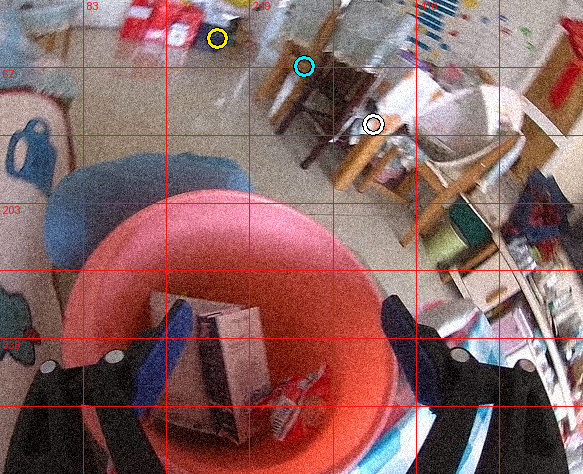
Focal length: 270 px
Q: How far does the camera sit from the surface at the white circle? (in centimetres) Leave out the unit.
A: 111.8
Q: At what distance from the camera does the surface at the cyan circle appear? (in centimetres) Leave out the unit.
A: 137.1
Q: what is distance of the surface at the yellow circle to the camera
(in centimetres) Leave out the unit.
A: 208.2
